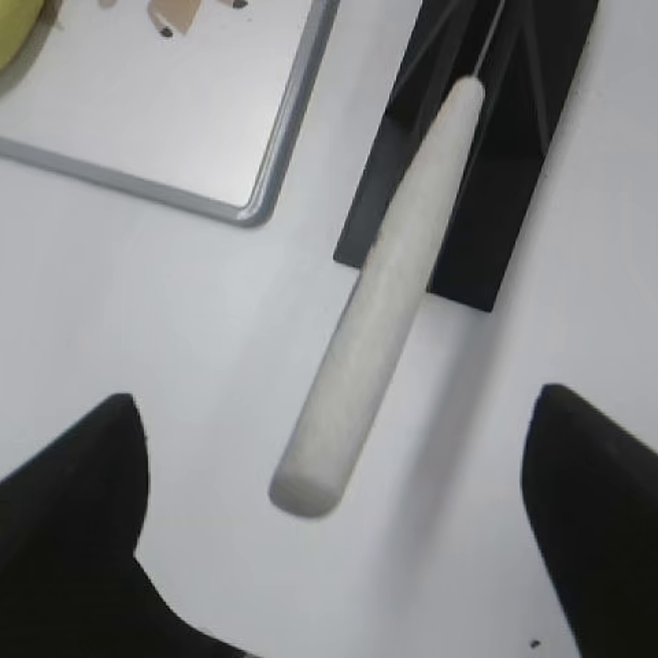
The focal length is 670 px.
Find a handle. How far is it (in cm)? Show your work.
Pixel: (363, 352)
Endpoints: (295, 515), (479, 80)
Apparent size = √((479 − 295)² + (515 − 80)²) = 472 px
Actual size ≈ 12.7 cm
Depth = focal length × actual size / apparent size = 670 × 12.7 / 472 = 18.0 cm
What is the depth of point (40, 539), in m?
0.082
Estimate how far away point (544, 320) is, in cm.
30.8
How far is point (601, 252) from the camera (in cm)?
30.8
